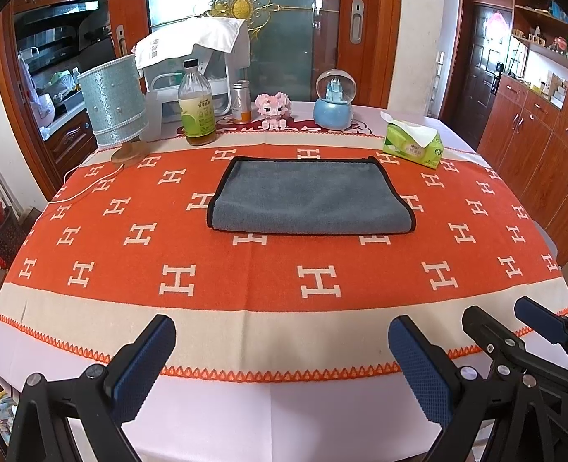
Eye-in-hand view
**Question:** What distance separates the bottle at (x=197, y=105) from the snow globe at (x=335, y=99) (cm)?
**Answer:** 32.5 cm

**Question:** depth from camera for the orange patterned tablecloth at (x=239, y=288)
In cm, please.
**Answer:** 29.0 cm

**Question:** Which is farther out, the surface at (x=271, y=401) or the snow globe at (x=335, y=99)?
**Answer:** The snow globe at (x=335, y=99)

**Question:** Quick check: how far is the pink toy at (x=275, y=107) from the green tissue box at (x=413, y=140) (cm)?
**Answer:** 32.8 cm

